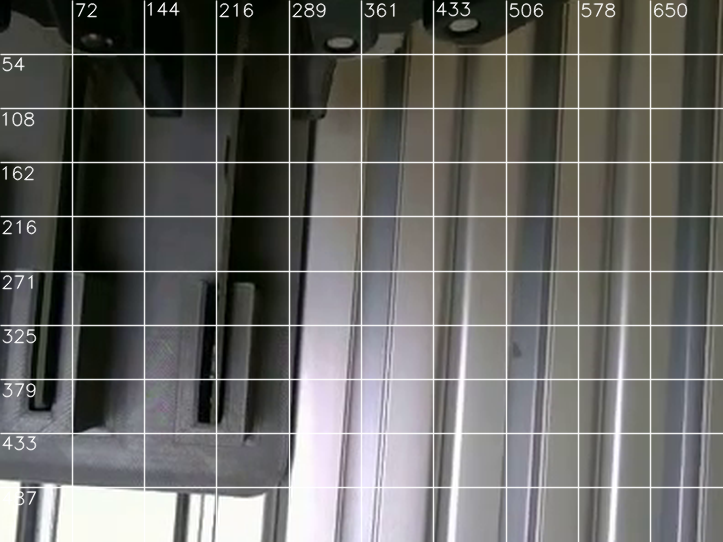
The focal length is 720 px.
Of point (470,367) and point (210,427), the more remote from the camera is point (470,367).
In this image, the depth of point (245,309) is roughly 15 cm.
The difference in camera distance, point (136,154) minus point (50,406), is 3 cm.
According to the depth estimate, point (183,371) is 15 cm from the camera.
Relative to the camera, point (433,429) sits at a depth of 18 cm.
